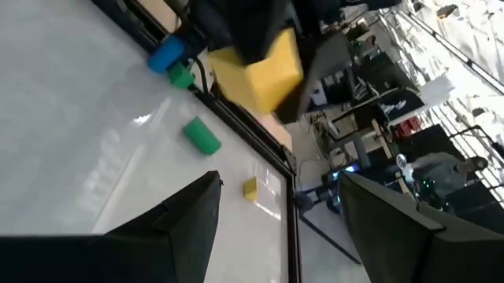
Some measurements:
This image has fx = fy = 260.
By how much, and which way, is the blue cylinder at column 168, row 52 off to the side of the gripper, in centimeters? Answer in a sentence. The TCP must translate sideways to align with the blue cylinder at column 168, row 52, by 14.3 cm to the left.
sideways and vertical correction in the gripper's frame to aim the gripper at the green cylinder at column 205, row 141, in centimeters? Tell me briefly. You'd move 8.4 cm to the left and 8.9 cm down.
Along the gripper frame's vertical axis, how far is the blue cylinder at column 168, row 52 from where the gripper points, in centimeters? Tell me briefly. Go 4.6 cm up.
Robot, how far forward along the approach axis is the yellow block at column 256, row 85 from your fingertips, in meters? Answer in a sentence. Along the gripper's pointing direction, the yellow block at column 256, row 85 lies ahead of the fingertips by 0.024 m.
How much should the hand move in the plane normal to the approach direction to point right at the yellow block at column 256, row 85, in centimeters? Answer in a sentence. Move the gripper 0.8 cm to the left and 3.8 cm up.
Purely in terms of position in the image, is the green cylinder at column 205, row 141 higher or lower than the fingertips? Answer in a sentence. The green cylinder at column 205, row 141 is higher in the image.
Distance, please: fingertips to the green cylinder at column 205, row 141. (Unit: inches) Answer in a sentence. The Euclidean distance from the gripper fingertips to the green cylinder at column 205, row 141 is 12.3 in.
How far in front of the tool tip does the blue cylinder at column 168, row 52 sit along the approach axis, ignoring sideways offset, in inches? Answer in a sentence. In the gripper's forward direction, the gap from the tips to the blue cylinder at column 168, row 52 measures 13.3 in.
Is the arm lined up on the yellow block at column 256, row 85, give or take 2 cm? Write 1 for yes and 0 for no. 0
